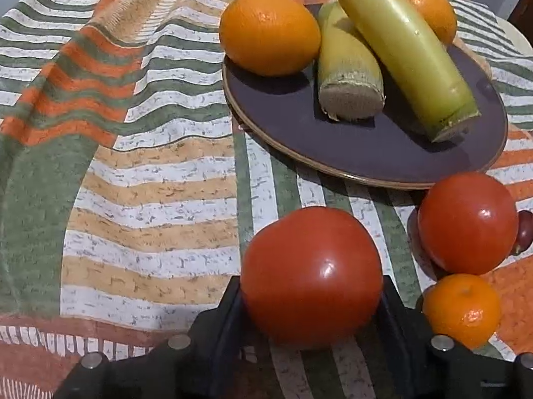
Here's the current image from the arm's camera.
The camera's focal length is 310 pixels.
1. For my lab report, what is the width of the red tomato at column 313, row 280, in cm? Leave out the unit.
4.6
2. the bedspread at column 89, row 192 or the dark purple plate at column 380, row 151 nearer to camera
bedspread
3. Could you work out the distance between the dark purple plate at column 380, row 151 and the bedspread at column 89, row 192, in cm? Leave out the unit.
15.2
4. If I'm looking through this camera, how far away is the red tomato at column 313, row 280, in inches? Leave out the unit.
3.4
